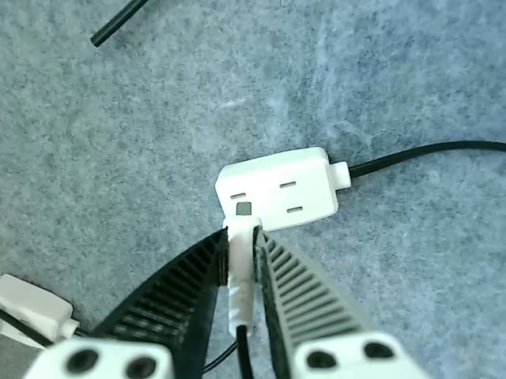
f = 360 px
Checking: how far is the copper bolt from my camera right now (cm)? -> not in frame
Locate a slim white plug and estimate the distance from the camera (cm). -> column 239, row 283, 13.0 centimeters
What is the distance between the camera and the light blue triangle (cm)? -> not in the image
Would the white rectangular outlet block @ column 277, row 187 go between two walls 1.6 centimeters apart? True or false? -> false
